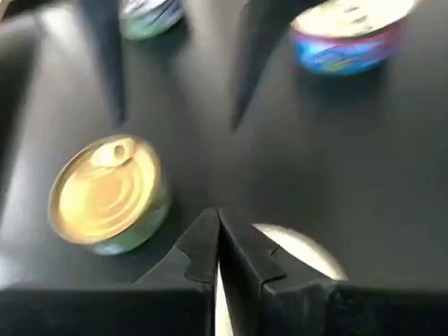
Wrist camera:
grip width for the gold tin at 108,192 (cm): 9
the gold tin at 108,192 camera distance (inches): 9
